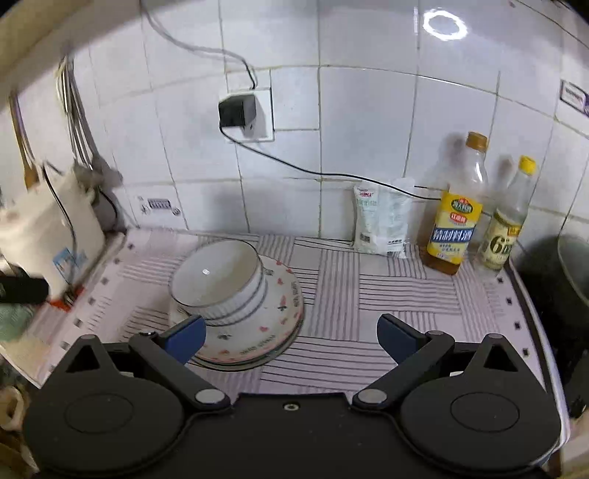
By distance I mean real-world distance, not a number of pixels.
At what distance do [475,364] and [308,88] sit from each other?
1.388ft

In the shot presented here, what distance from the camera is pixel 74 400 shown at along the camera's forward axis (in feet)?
0.141

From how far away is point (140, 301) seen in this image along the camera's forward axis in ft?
1.471

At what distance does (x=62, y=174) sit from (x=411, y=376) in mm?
715

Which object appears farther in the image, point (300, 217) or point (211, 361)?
point (300, 217)

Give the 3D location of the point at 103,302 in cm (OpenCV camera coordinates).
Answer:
(-36.6, 9.3, 44.5)

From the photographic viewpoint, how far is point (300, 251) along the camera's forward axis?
527 millimetres

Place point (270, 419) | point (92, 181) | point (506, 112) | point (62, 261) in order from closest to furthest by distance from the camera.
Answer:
point (270, 419), point (506, 112), point (62, 261), point (92, 181)

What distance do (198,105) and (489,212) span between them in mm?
581

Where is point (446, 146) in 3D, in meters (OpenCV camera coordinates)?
(0.263, -0.184, 0.386)

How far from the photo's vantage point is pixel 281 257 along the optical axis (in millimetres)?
517

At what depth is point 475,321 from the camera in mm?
377

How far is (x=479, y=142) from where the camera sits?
0.312 m

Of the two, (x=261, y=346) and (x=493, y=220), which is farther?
(x=493, y=220)

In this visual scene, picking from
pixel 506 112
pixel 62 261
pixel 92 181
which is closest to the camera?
pixel 506 112

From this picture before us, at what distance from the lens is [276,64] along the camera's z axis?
348 millimetres

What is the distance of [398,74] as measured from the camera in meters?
0.327

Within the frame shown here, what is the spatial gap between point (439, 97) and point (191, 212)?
0.531m

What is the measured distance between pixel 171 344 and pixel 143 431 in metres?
0.060

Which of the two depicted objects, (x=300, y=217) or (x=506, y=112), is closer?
(x=506, y=112)

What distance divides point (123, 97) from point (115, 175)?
7.73 inches

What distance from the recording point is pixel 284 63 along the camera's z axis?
34.6 centimetres

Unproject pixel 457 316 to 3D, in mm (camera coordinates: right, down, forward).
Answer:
(275, 101, 388)
